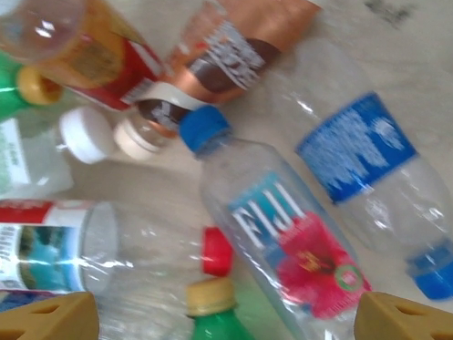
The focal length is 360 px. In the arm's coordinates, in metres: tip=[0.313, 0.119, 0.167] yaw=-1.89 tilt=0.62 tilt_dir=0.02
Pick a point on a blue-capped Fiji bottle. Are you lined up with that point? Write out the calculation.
Blue-capped Fiji bottle: pixel (285, 250)
Going straight down, the gripper lands at: (270, 264)
Gap right in the image ≈ 0.008 m
Gap up in the image ≈ 0.008 m
Image right, in the arm's axes = (cos(yaw), sin(yaw)) = (cos(-1.89), sin(-1.89)) = (-0.314, -0.949)
Image up, in the arm's axes = (-sin(yaw), cos(yaw)) = (0.949, -0.314)
Move = gap right · image right + gap up · image up = 0.008 · (-0.314, -0.949) + 0.008 · (0.949, -0.314) = (0.005, -0.010) m
Target = tip + move = (0.313, 0.119) + (0.005, -0.010) = (0.318, 0.109) m
Distance to move = √(0.005² + (-0.010)²) = 0.011 m
Lined up (within 0.02 m)? 0.011 < 0.02, so yes
